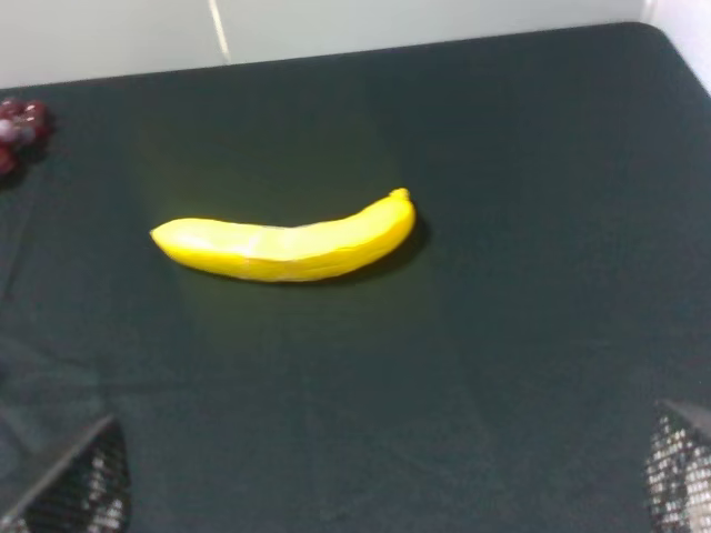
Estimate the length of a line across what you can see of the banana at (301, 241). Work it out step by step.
True span ≈ 17.0 cm
Opposite edges: (172, 259), (412, 227)
Apparent span = √((412 − 172)² + (259 − 227)²) = 242 px
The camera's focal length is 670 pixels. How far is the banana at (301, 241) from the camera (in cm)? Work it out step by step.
Distance from the camera = focal length × true span ÷ apparent span = 670 × 17.0 ÷ 242 = 47.1 cm
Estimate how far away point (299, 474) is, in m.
0.384
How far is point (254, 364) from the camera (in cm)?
43.2
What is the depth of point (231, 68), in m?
0.655
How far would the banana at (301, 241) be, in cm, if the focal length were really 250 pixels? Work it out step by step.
Distance from the camera = focal length × true span ÷ apparent span = 250 × 17.0 ÷ 242 = 17.6 cm
